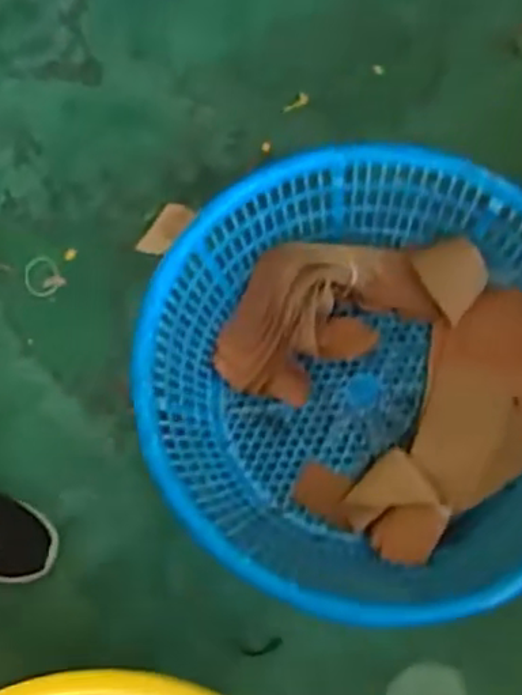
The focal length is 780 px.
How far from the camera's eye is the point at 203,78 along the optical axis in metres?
1.14

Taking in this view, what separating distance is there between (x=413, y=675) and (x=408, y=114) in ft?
2.50

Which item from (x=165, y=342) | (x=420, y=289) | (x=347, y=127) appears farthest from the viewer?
(x=347, y=127)

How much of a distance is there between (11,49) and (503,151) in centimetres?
71.7

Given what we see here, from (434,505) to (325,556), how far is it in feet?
0.46

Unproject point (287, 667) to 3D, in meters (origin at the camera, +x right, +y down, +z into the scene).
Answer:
(0.031, 0.368, 0.880)

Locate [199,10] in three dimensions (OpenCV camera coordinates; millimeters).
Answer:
(-93, -501, 1193)

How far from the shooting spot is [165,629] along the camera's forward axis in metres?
0.90

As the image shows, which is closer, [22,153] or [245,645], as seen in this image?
[245,645]

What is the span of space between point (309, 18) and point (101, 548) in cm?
82.6

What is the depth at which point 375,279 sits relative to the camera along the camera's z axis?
1.00m

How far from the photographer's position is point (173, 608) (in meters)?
0.90

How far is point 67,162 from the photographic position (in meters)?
1.08

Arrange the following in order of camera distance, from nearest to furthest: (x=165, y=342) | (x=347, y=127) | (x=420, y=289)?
(x=165, y=342) < (x=420, y=289) < (x=347, y=127)

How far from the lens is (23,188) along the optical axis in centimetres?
107.0

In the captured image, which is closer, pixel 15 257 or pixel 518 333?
pixel 518 333

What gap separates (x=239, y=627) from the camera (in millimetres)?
898

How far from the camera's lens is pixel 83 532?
0.92 meters

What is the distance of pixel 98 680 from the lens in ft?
2.00

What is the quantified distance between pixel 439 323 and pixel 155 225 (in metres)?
0.40

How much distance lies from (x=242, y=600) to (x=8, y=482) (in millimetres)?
318

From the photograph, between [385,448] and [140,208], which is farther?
[140,208]

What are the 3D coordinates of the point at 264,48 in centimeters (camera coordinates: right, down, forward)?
(0.4, -43.8, 117.8)
